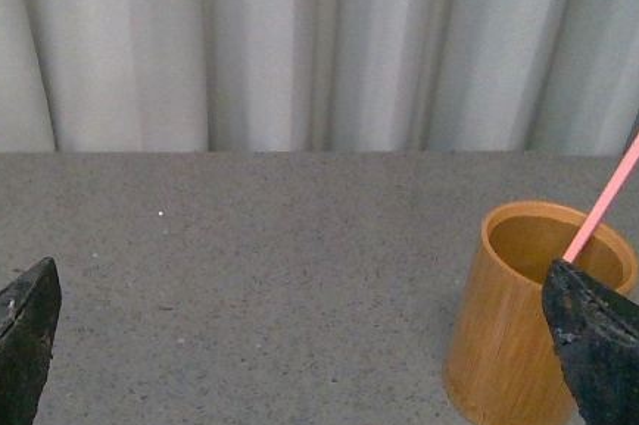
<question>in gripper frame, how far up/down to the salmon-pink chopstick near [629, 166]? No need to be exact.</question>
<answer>0.11 m down</answer>
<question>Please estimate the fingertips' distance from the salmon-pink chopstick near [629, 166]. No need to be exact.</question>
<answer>~0.31 m</answer>
